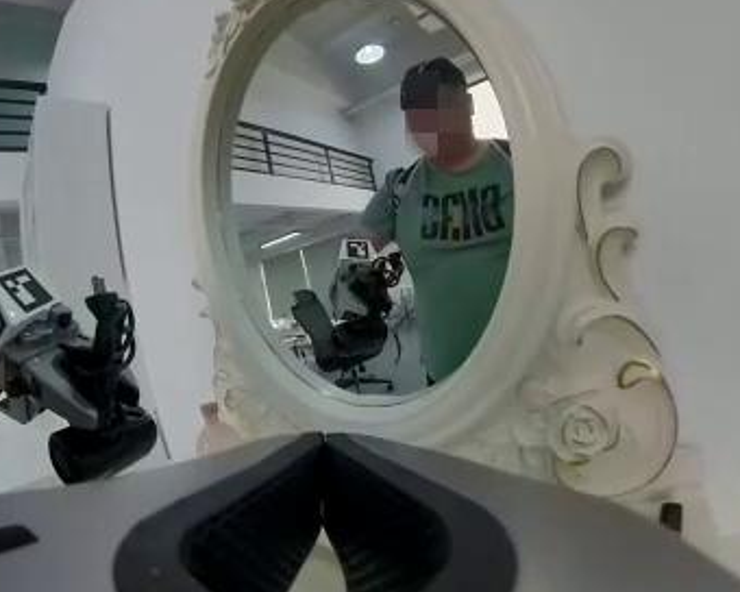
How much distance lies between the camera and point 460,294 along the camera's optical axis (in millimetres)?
332

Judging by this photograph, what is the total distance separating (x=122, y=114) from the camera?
756 mm

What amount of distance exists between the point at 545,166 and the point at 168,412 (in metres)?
1.045

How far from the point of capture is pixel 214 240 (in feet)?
1.655

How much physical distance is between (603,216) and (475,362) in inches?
6.43

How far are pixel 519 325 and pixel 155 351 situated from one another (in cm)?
91.2

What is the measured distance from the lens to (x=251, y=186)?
474mm

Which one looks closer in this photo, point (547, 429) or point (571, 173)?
point (571, 173)

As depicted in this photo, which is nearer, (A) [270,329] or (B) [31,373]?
(B) [31,373]

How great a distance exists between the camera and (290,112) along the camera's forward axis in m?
0.414

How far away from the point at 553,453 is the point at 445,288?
190mm

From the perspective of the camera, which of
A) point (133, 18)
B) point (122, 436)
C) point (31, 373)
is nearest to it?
point (31, 373)

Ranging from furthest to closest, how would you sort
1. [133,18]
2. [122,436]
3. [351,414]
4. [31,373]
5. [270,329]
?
[133,18]
[270,329]
[351,414]
[122,436]
[31,373]

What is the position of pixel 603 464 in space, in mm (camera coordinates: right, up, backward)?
(212, -150, -254)

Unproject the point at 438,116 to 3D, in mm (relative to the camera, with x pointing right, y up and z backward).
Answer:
(74, 182, -312)

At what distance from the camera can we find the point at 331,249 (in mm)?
424

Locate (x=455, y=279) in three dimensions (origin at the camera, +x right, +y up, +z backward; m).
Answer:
(0.087, 0.016, -0.333)

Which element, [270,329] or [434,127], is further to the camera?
[270,329]

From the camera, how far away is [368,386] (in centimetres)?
41.7

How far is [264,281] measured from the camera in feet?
1.619

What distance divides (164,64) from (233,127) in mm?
382

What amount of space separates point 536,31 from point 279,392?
521mm

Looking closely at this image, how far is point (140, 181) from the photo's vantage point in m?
0.712
